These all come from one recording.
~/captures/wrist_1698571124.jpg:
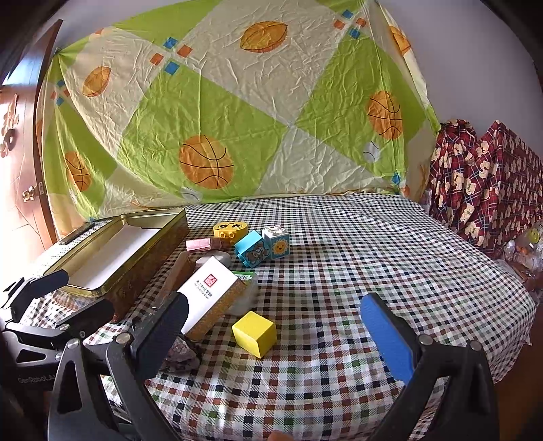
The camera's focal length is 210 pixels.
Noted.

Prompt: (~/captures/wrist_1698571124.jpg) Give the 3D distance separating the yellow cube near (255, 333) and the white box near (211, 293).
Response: 5.5cm

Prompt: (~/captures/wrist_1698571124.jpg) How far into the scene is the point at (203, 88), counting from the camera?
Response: 44.3cm

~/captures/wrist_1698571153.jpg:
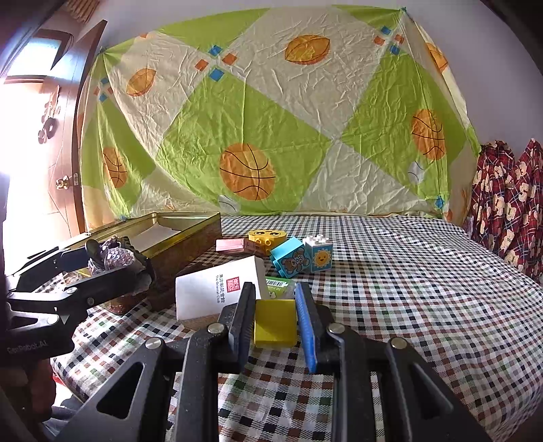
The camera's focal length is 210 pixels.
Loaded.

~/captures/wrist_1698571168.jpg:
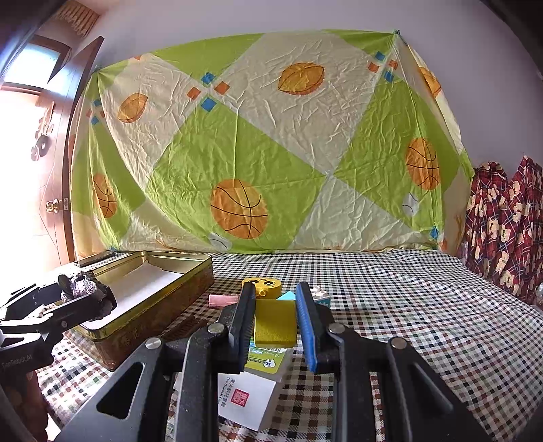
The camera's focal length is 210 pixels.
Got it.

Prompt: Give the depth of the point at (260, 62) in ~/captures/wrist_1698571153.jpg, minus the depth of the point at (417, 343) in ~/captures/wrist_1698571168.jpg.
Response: 27.2cm

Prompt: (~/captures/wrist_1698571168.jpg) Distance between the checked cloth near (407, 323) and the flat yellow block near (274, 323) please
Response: 21.4cm

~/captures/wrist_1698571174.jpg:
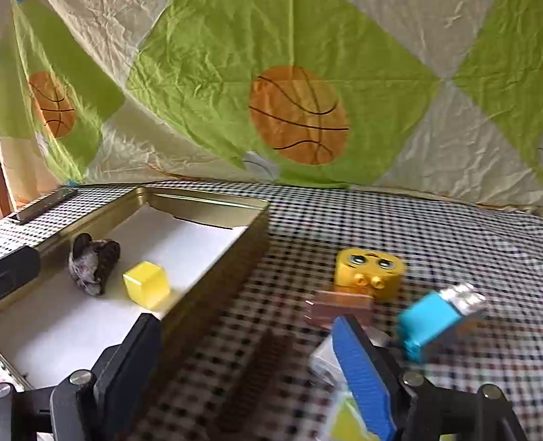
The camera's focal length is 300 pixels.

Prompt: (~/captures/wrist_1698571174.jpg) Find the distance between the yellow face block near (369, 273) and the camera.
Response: 24.3cm

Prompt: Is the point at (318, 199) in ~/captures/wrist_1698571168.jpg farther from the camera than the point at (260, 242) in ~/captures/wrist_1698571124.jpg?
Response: yes

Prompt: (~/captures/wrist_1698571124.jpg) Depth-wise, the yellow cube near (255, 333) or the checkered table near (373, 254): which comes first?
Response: the yellow cube

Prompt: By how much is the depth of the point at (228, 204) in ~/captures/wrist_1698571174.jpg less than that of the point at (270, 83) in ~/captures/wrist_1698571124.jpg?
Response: 10.6cm

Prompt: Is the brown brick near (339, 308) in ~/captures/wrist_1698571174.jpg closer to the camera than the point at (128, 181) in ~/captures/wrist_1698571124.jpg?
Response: yes

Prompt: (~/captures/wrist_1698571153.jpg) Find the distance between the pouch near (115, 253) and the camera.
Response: 12.3cm

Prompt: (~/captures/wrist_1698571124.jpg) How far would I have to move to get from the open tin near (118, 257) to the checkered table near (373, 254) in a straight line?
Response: 45.7cm

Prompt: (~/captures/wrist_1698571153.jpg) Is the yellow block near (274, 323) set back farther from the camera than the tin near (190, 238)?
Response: no

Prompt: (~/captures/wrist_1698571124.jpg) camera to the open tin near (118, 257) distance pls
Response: 32.0cm

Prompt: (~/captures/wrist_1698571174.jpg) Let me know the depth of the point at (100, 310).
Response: 22.5cm

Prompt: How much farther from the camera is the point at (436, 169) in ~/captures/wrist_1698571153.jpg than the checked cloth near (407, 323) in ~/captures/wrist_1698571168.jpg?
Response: 24.2cm

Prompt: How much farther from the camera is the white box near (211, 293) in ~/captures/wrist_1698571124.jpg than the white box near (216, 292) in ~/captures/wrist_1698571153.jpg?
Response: 3.0cm

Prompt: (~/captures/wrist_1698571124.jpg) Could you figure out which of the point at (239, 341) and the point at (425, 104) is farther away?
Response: the point at (425, 104)

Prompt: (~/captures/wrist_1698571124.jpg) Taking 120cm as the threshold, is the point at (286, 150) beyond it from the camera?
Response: no

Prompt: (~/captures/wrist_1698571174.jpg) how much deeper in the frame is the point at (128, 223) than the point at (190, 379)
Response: 18.9cm

